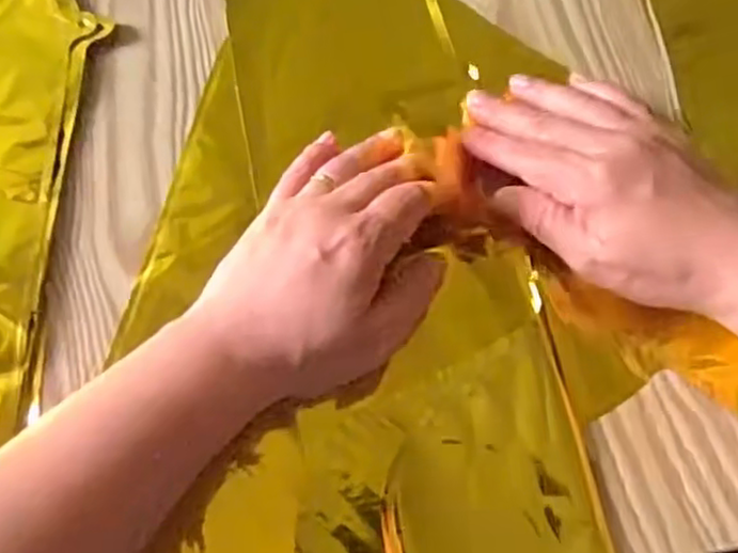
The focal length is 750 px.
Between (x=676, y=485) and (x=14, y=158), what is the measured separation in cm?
35.0

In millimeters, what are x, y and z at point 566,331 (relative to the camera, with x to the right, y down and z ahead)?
(92, 25, 358)

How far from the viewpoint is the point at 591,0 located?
17.13 inches

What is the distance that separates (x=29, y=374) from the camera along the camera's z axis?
0.341 m

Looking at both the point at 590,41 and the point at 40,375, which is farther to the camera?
the point at 590,41

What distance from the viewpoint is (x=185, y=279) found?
362mm

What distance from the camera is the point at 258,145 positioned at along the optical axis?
1.272 ft

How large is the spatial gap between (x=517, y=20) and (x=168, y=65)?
7.93 inches

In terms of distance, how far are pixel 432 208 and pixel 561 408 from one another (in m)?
0.106

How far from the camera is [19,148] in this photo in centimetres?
37.6

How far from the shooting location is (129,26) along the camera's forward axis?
41.0cm

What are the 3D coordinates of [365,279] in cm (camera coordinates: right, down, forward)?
(-0.2, 0.1, 31.4)

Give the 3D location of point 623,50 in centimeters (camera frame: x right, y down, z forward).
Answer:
(14.4, -12.9, 42.1)

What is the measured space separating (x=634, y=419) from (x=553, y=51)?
205 mm

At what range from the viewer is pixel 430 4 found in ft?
1.399

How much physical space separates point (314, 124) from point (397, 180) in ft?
0.259

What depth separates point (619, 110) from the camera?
36.5cm

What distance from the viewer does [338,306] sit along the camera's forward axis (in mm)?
308

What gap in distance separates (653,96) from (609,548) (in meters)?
0.234

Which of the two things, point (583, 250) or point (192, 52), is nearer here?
point (583, 250)

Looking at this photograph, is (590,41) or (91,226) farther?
(590,41)

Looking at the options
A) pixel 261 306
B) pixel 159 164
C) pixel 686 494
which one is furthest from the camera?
pixel 159 164

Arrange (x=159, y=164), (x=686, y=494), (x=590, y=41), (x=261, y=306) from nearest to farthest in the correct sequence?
(x=261, y=306) < (x=686, y=494) < (x=159, y=164) < (x=590, y=41)
